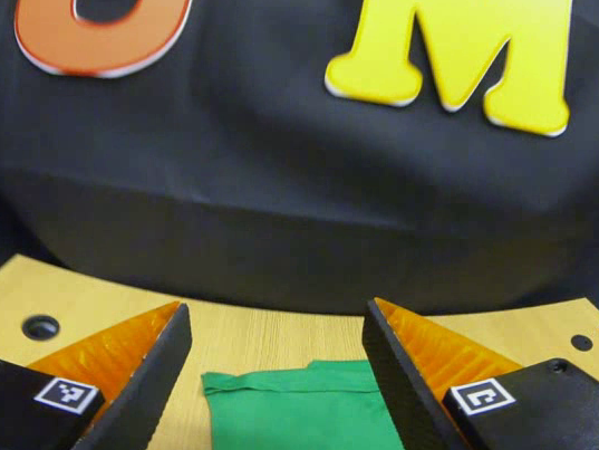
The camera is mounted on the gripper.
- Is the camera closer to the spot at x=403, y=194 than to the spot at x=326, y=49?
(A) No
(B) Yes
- A
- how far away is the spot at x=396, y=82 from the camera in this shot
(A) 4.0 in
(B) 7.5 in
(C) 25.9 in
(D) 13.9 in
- D
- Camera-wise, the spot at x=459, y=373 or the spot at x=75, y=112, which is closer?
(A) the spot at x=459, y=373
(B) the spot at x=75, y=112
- A
